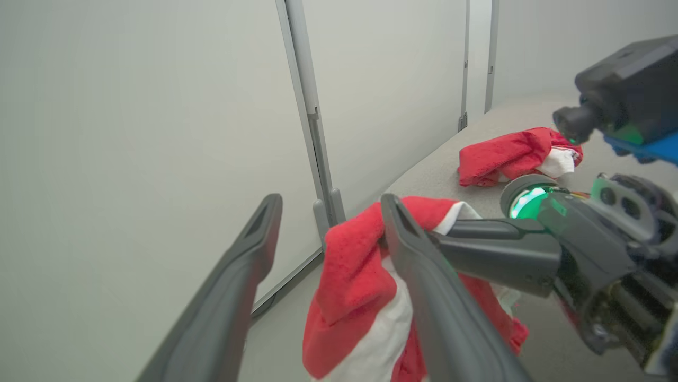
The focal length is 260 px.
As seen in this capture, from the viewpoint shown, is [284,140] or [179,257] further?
[284,140]

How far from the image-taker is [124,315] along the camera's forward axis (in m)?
0.457

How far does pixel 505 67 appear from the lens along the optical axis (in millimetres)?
1288

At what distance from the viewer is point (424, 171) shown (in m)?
0.597

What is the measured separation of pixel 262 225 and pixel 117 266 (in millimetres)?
521

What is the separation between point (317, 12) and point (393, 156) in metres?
0.585

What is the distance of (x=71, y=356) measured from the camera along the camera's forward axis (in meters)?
0.404

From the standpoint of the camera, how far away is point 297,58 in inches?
25.59

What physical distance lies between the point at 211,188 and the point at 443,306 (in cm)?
56.0

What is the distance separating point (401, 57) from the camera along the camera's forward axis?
0.951 m

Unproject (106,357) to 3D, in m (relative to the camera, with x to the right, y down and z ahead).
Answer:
(-0.431, 0.326, 0.444)

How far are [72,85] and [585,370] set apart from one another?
804 mm

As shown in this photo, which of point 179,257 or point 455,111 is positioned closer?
point 179,257

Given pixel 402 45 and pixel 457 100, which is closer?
pixel 402 45

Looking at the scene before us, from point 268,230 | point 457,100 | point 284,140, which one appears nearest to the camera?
point 268,230

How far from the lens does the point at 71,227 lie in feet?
1.251

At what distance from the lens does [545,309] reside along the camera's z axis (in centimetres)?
32.9

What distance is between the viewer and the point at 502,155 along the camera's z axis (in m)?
0.421

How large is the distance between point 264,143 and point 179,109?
0.190 metres

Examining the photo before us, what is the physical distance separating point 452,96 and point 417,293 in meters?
1.484

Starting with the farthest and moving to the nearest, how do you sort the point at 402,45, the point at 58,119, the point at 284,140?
the point at 402,45, the point at 284,140, the point at 58,119

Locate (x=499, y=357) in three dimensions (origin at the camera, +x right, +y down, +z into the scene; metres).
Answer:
(0.029, 0.032, 0.045)

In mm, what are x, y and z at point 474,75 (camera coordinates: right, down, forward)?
(744, -581, 1408)
